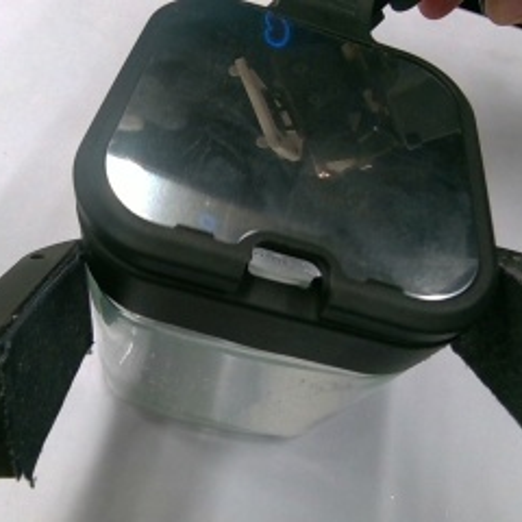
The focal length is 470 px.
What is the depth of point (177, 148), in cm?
7.5
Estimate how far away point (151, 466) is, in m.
0.133
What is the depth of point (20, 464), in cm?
7.0
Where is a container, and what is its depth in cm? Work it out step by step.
Pixel: (283, 209)
Endpoints: (84, 238), (483, 185)
Span in pixels = sqrt((483 - 84)**2 + (238 - 185)**2) = 403 px
Physical span ~ 6.8 cm
Depth = focal length * physical span / span in pixels = 470 * 6.8 / 403 = 7.9 cm
